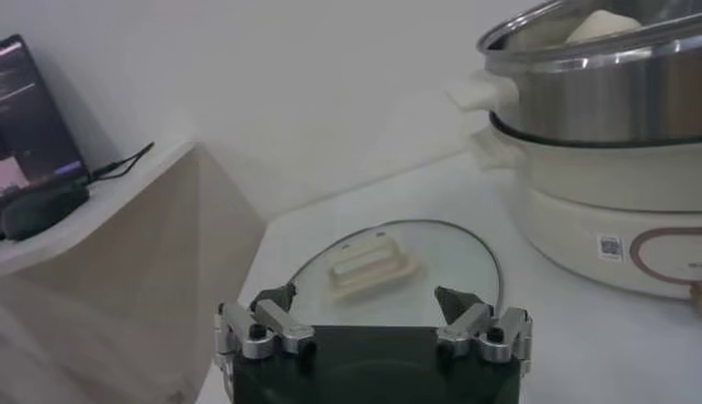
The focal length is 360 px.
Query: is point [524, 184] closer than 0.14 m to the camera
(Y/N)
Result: N
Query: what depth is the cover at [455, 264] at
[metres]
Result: 0.426 m.
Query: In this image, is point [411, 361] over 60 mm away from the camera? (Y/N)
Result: Y
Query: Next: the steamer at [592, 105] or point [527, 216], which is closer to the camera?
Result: the steamer at [592, 105]
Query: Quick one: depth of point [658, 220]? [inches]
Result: Point [658, 220] sits about 10.2 in away.
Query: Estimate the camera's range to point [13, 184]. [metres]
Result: It's about 0.657 m away.
